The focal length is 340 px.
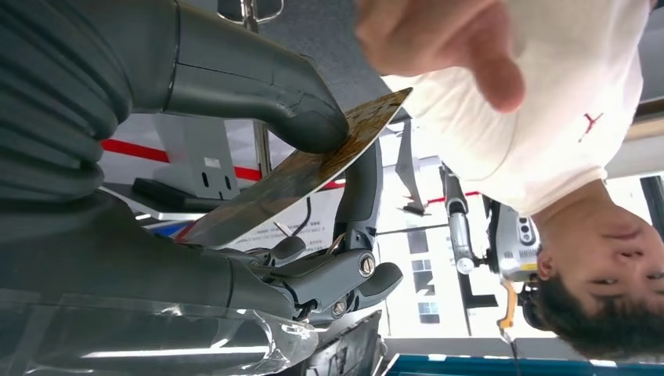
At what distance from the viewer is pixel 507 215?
1.61 metres

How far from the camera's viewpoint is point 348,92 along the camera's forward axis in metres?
2.82

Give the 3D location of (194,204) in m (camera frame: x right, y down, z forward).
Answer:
(-0.381, 0.035, 0.943)

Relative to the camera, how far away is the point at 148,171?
1019 mm

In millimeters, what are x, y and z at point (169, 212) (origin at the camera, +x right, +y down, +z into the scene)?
(-421, 53, 877)

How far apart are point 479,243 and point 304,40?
150.5 centimetres

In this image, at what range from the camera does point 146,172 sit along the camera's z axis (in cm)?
101.9

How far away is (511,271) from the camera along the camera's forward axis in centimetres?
156.9

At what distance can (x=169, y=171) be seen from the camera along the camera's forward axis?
40.43 inches

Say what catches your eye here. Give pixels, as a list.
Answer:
- worn brownish ID card (314, 168)

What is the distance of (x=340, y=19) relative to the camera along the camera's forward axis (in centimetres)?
182.0

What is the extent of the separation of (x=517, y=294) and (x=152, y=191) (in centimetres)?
161.7

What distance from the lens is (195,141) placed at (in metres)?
1.05

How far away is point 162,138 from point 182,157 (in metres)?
0.11

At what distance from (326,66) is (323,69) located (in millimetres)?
52
